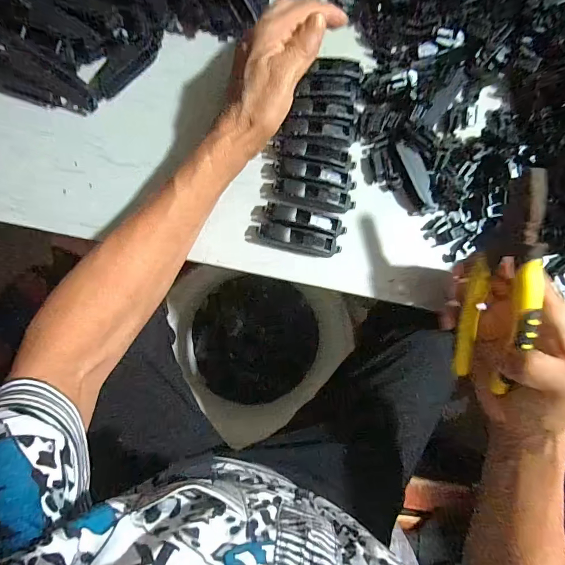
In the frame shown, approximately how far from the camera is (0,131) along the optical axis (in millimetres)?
326

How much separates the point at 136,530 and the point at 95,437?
0.667 feet

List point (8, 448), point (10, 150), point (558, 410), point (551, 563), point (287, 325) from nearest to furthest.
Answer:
point (8, 448) < point (558, 410) < point (551, 563) < point (10, 150) < point (287, 325)

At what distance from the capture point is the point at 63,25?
0.982 feet

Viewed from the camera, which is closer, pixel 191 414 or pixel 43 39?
pixel 43 39

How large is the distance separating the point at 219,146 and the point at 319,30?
0.361 feet

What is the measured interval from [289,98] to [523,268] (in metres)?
0.203

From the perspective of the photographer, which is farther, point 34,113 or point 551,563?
point 34,113

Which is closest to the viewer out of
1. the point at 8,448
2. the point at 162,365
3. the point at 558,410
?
the point at 8,448

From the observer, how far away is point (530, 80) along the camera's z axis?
13.21 inches

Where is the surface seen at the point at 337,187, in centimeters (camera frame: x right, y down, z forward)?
(4.9, -8.5, 32.7)

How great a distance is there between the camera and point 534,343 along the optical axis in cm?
25.9

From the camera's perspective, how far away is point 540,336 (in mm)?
257

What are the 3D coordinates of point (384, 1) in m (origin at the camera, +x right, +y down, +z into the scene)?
(0.093, -0.255, 0.332)

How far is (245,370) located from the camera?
822 millimetres

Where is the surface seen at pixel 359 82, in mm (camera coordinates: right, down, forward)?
(71, -184, 337)

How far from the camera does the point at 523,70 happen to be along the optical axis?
13.26 inches

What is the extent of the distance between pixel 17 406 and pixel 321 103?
0.321m

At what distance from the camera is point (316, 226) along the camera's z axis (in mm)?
323

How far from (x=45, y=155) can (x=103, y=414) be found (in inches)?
10.37

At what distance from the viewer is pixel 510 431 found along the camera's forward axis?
27.5cm

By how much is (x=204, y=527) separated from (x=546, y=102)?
43.3 cm
